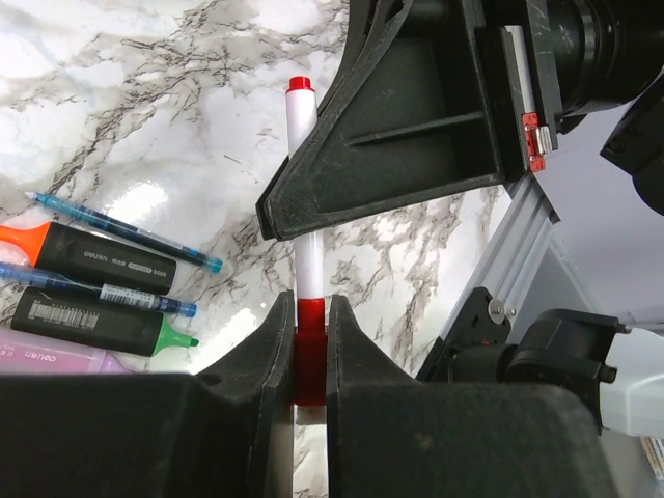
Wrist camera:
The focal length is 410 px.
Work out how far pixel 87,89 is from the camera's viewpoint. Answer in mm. 262
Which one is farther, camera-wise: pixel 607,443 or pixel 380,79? pixel 607,443
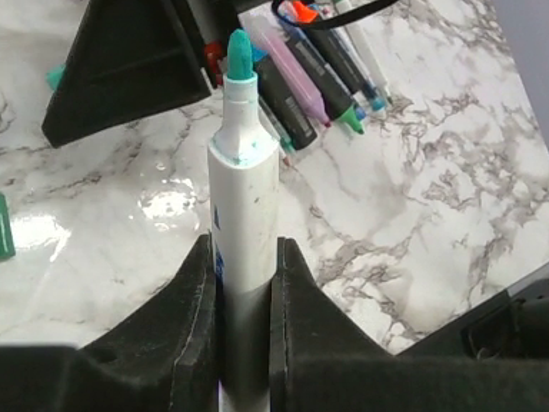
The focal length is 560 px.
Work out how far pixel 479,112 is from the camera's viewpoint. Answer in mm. 651
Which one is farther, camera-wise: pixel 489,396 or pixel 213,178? pixel 213,178
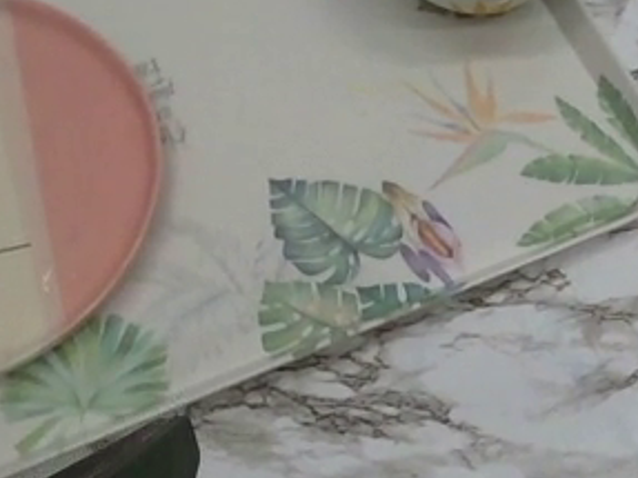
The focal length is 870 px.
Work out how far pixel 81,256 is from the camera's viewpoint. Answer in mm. 418
